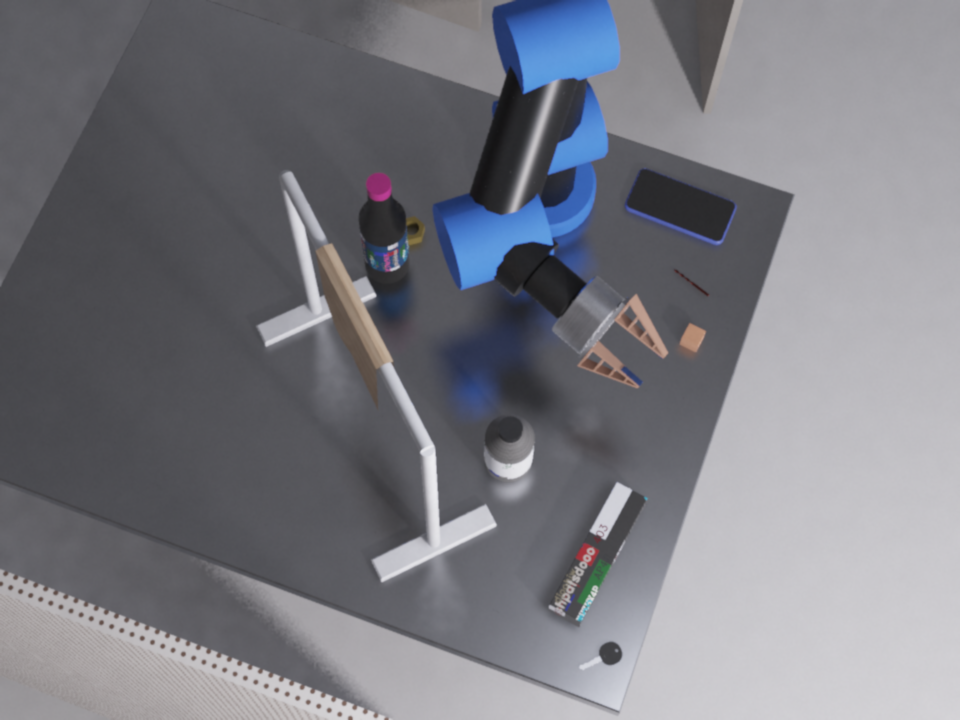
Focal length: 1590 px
Q1. What's the distance to the bottle at 508,448 from the camera position? In cm, please. A rough figure will do. Use a full sentence.
A1. The camera is separated from the bottle at 508,448 by 194 centimetres.

Q2. What's the distance to the nut at 417,225 from the camera position? In cm, please. A rough figure will do. Use a full sentence.
A2. The camera is separated from the nut at 417,225 by 214 centimetres.

Q3. What's the distance to the block at 692,337 from the camera position? In cm, please. A rough figure will do. Use a full sentence.
A3. The camera is separated from the block at 692,337 by 208 centimetres.

Q4. What's the distance to pixel 291,306 from the camera position? In cm, please. A rough figure will do. Use a full sentence.
A4. The camera is separated from pixel 291,306 by 211 centimetres.

Q5. What's the distance to pixel 273,325 from the camera position? In cm, please. A rough figure will do. Use a full sentence.
A5. The camera is separated from pixel 273,325 by 209 centimetres.

